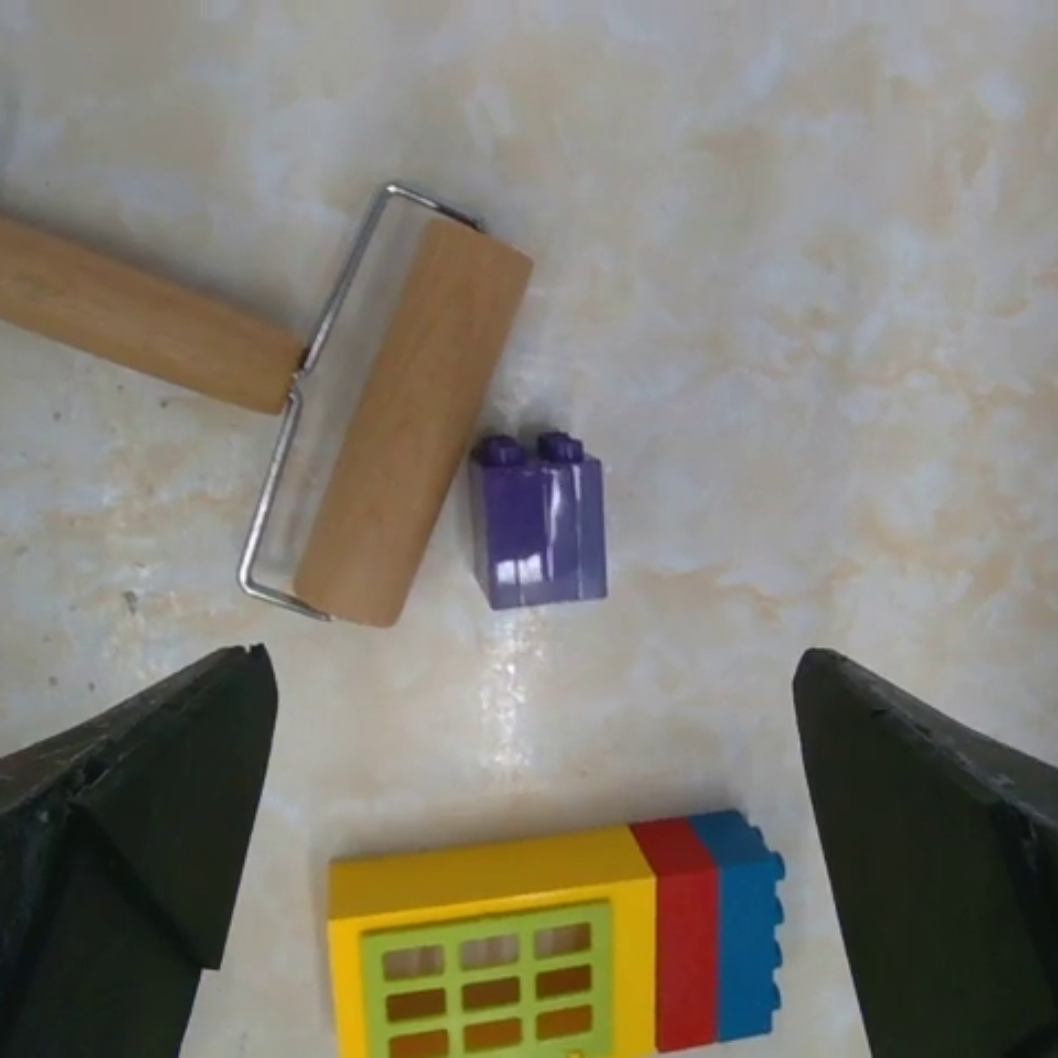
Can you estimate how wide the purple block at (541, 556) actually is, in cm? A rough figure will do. Approximately 3 cm
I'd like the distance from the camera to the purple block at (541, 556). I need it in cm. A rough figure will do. Approximately 26 cm
